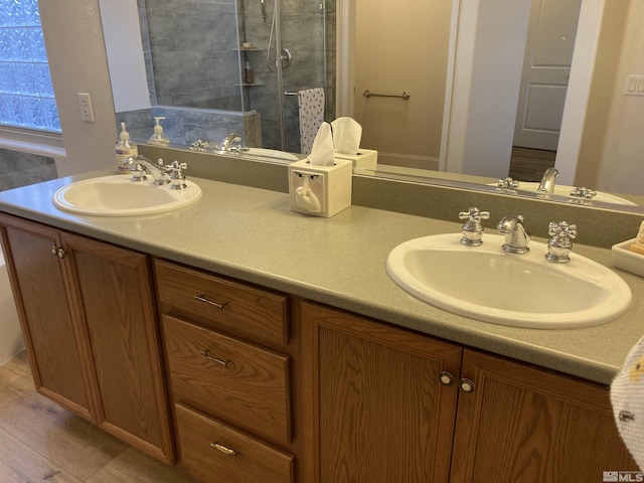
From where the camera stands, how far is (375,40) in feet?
4.77

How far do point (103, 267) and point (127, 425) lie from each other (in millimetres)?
576

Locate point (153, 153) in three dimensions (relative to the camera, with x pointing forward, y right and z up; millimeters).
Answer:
(2096, -717, 375)

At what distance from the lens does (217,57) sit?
1897 millimetres

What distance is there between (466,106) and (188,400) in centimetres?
118

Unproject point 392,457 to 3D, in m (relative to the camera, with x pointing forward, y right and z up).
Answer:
(1.10, 0.16, -0.48)

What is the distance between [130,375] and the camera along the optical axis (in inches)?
61.7

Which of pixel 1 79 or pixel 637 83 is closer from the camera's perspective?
pixel 637 83

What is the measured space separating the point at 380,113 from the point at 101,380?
1.28 metres

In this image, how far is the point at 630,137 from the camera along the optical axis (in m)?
1.22

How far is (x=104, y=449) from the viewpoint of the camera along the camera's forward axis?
1.85 metres

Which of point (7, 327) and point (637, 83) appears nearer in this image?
point (637, 83)

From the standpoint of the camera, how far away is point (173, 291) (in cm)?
135

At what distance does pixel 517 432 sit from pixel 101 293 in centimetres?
123

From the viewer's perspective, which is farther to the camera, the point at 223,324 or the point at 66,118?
the point at 66,118

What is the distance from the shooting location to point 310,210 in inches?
58.4

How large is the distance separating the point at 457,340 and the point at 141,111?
1.79m

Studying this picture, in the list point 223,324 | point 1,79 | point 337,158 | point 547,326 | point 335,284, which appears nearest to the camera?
point 547,326

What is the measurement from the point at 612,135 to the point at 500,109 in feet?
0.92

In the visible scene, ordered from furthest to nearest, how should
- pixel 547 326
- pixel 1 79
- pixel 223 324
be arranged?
pixel 1 79, pixel 223 324, pixel 547 326

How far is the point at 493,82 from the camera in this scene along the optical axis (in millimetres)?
1335

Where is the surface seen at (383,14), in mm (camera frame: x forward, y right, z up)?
(1431, 180, 659)

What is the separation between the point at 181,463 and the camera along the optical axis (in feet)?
5.24
